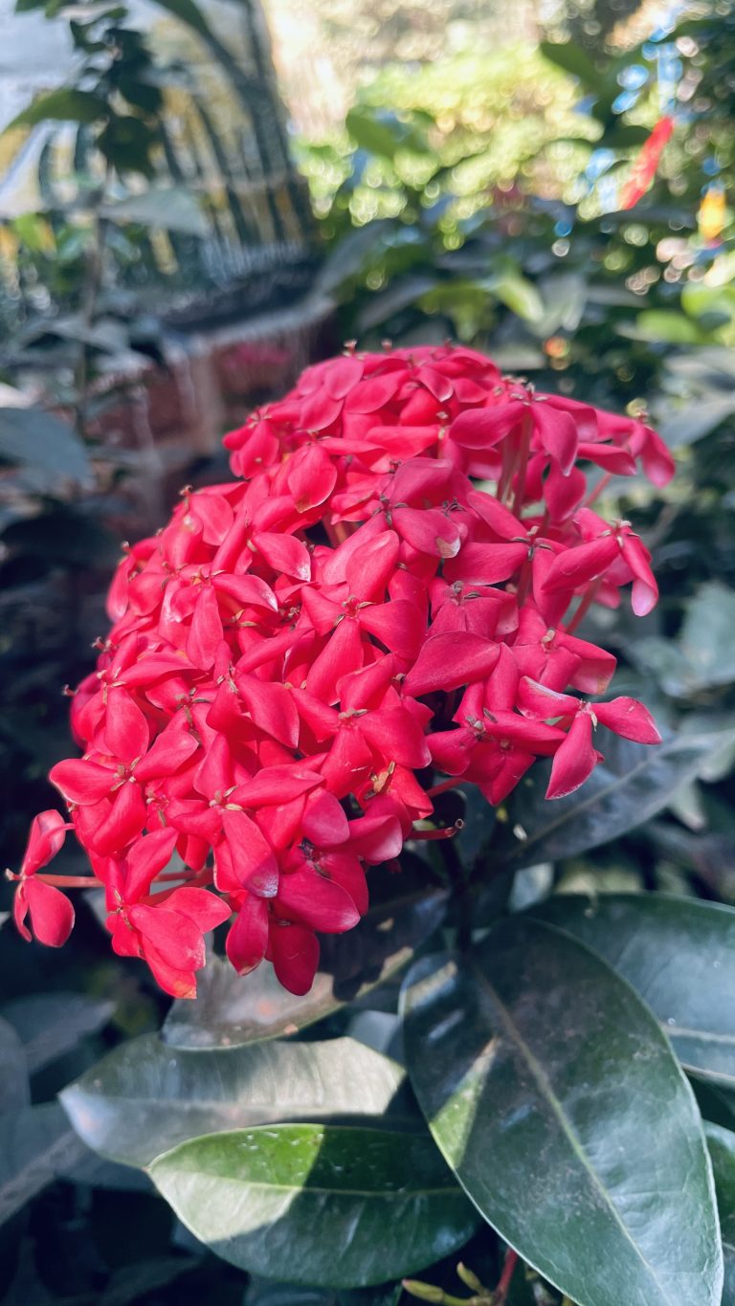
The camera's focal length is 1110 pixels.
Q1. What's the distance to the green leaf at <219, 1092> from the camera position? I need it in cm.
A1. 23.5 cm

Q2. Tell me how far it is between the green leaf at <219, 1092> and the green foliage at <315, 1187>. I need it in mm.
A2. 34 mm

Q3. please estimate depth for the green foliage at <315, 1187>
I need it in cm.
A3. 21.1 cm

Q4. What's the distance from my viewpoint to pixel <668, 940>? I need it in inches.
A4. 9.3 in

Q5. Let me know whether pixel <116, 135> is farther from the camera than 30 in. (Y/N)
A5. N

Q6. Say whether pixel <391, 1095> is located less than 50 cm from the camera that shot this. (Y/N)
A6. Y

